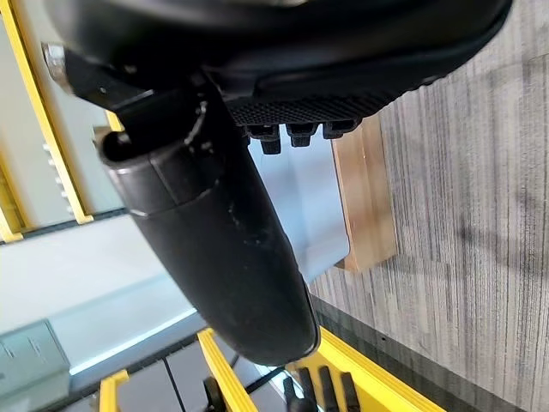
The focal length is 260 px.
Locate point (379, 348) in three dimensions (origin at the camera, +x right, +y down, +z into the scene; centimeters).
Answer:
(41.7, 53.3, 102.7)

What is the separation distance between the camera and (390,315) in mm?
928

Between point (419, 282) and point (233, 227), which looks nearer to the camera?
point (233, 227)

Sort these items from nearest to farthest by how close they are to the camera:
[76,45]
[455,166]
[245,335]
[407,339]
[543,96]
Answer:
[76,45] → [245,335] → [543,96] → [455,166] → [407,339]

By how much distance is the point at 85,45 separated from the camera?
0.045 meters

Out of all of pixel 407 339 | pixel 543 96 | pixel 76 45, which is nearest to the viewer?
pixel 76 45

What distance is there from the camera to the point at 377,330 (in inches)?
39.56

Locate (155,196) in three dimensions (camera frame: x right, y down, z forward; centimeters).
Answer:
(-2.5, -0.3, 5.5)

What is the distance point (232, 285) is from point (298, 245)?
56.0 centimetres

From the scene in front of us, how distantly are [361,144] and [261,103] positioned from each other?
2.378 ft

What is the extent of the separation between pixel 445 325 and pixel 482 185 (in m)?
0.431

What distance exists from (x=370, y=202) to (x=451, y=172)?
0.203 metres

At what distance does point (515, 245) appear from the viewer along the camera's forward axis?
1.864ft

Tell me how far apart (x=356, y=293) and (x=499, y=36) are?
0.875m

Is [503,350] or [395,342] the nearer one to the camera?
[503,350]

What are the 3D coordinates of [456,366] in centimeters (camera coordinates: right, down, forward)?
(54.2, 45.7, 76.7)

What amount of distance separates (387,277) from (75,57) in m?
0.982

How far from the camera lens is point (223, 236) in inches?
2.41

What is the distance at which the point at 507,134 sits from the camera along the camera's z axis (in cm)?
52.3

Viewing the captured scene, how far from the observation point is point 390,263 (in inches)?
33.96

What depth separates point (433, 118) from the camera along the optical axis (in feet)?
2.062

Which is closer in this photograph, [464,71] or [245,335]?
[245,335]

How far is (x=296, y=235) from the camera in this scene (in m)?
0.615
